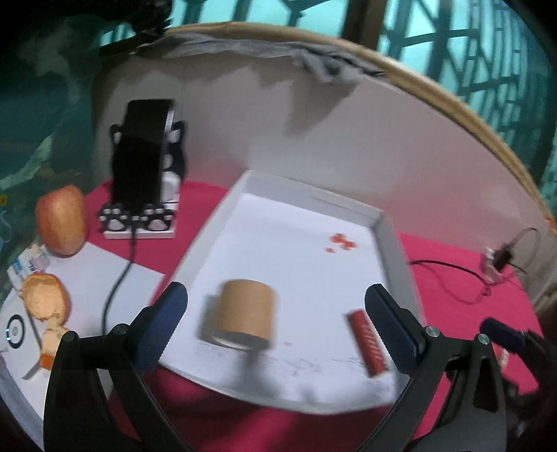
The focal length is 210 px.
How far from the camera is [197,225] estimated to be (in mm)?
281

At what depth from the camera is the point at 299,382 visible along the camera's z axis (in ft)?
0.500

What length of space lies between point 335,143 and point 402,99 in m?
0.138

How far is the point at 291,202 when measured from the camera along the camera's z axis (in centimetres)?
36.3

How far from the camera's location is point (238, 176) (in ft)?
1.152

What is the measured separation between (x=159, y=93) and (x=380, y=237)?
17.37 inches

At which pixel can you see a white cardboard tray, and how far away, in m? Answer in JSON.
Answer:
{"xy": [216, 222], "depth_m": 0.252}

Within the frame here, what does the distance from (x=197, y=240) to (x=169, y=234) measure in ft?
0.225

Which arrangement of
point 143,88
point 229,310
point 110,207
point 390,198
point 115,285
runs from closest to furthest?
point 229,310, point 115,285, point 110,207, point 143,88, point 390,198

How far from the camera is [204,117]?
0.953 ft

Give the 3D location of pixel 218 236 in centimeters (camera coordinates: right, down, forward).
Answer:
(-7.3, 1.2, 27.0)

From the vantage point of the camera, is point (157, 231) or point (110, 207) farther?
point (157, 231)

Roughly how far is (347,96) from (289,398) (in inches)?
14.51

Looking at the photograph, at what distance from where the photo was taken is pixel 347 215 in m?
0.360

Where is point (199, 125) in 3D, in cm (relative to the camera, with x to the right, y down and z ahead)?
(-12.1, -16.2, 29.8)

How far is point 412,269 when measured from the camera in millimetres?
310

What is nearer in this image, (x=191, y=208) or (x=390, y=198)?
(x=191, y=208)

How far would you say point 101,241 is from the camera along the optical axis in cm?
21.3
